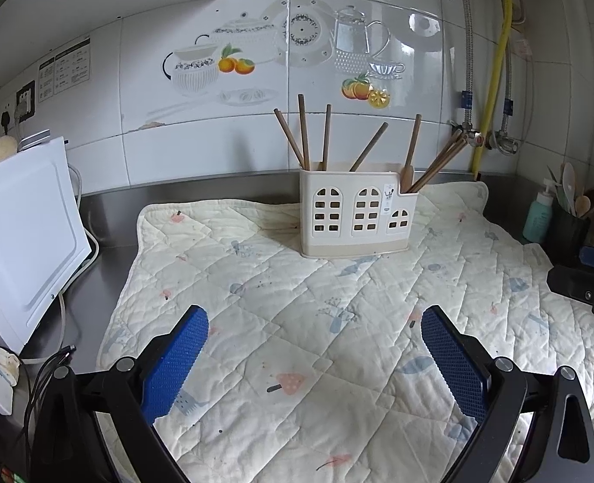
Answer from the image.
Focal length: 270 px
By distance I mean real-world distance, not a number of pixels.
[INFO] distance the spot at pixel column 352, row 360 to the spot at pixel column 397, row 233: 24.8 cm
[INFO] sensor-to-spot at pixel column 167, row 349 distance: 8.0 cm
[INFO] the spot at pixel column 395, row 435 camera distance: 17.3 cm
[INFO] deeper object, the spot at pixel column 364, row 50 vs the spot at pixel column 352, row 360: the spot at pixel column 364, row 50
